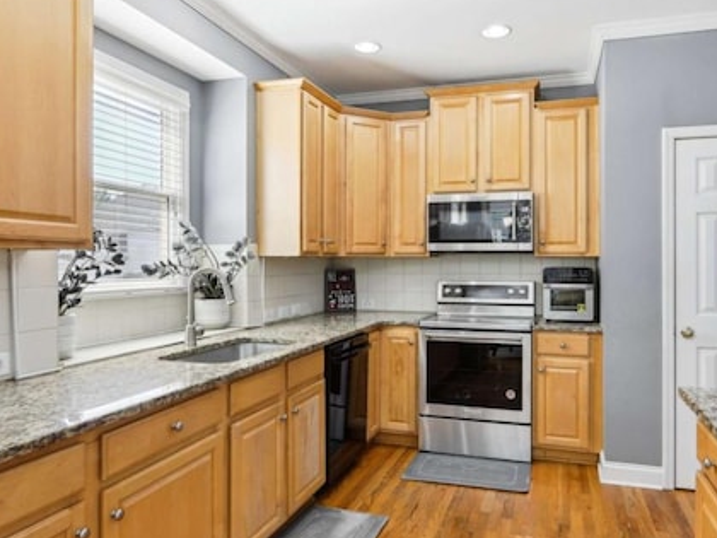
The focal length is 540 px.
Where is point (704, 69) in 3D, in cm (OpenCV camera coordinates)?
(194, -112, 285)

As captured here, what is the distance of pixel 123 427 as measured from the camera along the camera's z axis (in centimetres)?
162

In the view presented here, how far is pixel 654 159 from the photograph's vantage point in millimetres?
2947

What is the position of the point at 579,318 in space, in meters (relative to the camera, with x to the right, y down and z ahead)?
(1.46, 0.33, 3.44)

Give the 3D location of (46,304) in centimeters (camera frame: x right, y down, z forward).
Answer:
(-115, 13, 209)

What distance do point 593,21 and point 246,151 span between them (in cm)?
218

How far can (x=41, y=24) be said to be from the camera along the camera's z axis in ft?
5.49

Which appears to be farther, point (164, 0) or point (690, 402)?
point (164, 0)

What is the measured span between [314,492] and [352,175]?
219 cm

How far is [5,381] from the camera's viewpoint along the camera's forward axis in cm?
195

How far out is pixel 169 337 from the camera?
9.62 feet

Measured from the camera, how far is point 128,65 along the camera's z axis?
286 centimetres

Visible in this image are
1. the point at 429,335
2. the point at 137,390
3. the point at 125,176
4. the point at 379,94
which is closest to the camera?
the point at 137,390

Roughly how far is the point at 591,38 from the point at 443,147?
1.19 meters

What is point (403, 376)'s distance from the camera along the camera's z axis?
146 inches

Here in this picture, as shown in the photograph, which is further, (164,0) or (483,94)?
(483,94)

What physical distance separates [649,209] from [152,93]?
9.47 feet

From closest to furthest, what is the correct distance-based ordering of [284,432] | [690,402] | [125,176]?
1. [690,402]
2. [284,432]
3. [125,176]

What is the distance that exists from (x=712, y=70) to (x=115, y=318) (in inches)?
137

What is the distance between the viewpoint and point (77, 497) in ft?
4.88

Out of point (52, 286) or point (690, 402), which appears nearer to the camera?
point (690, 402)

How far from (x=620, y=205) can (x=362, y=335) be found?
1.75 m

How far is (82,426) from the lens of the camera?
1.46m
